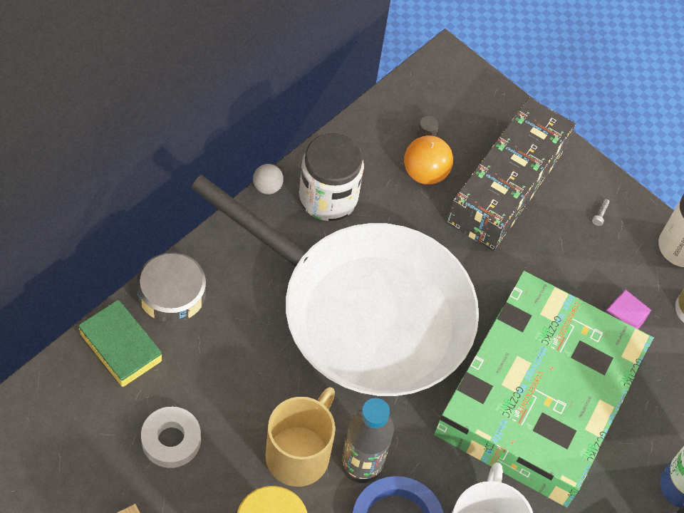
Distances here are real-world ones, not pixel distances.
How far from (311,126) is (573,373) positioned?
0.689 metres

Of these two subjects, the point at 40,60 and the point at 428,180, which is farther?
the point at 428,180

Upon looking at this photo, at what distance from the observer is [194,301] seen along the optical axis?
65.19 inches

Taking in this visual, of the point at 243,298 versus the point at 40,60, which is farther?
the point at 243,298

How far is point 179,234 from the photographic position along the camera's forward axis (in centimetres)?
201.0

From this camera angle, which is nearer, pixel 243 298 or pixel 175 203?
pixel 243 298

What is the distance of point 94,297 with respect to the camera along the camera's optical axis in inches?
76.14

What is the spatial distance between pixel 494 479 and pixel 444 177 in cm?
44.2

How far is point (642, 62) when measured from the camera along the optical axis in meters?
2.859

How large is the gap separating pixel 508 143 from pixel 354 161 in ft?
0.721

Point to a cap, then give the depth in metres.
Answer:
(427, 127), 1.823 metres

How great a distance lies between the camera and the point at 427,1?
2893 mm

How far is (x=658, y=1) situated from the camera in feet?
9.670

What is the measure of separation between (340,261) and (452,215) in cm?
16.0

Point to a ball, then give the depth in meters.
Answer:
(268, 179), 1.748 meters

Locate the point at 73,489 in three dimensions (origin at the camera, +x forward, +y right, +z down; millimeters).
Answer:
(1561, -312, 270)

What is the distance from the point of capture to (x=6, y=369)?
1873 millimetres

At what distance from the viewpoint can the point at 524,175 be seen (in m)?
1.750

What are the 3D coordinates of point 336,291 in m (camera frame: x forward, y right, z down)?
(1.712, -0.007, 0.045)
